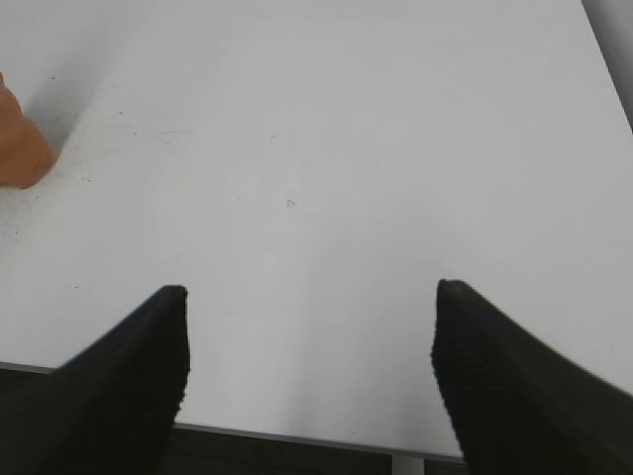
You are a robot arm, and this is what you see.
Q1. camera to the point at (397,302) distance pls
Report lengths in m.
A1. 0.36

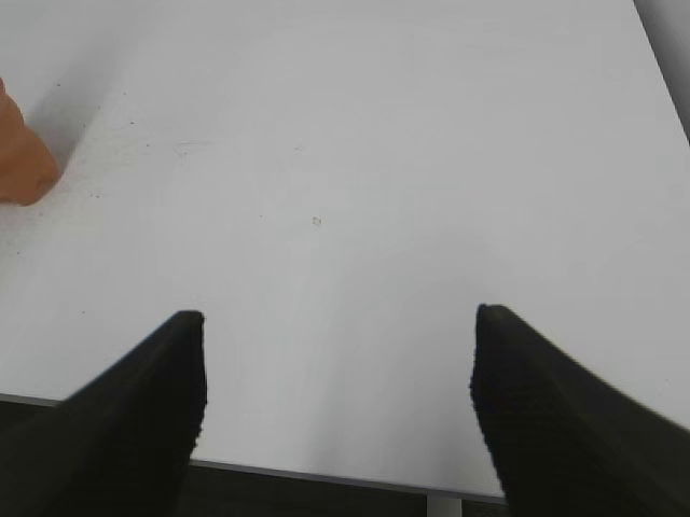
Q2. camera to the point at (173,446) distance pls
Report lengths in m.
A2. 0.10

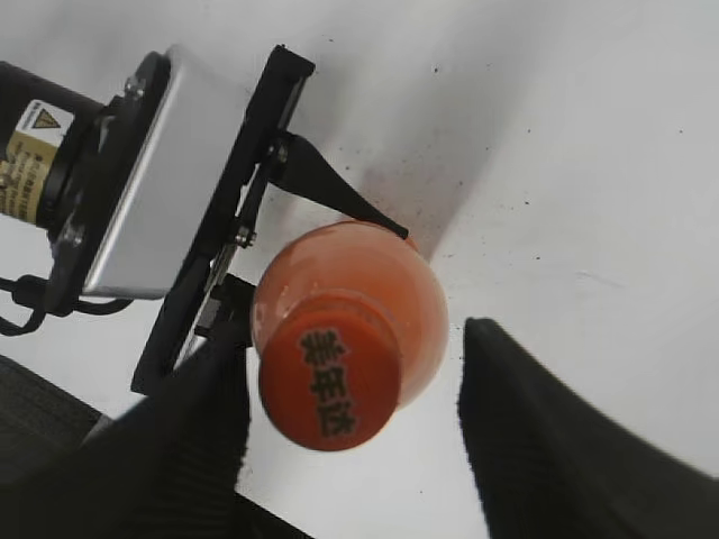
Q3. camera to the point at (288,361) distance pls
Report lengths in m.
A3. 0.11

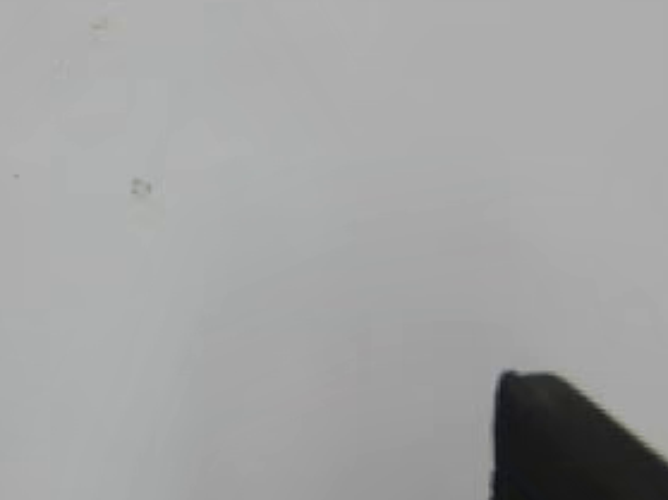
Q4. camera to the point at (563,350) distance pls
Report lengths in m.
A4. 0.38

